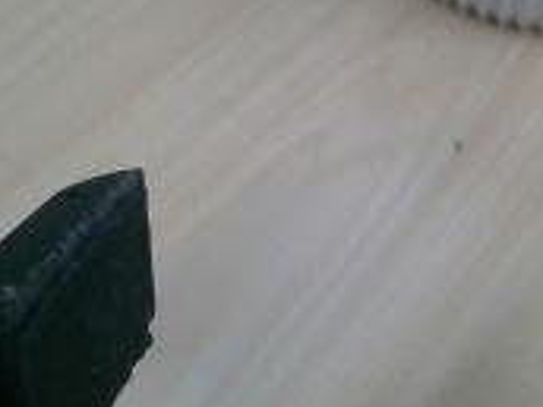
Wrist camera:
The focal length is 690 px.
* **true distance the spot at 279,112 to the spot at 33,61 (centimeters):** 9.4
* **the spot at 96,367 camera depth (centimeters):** 8.3
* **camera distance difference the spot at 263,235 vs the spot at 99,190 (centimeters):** 11.2
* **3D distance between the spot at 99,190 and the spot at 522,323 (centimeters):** 12.9
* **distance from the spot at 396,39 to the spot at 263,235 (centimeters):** 8.6
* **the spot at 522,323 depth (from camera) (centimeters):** 17.8
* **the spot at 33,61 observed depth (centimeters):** 25.3
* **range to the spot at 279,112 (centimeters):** 22.6
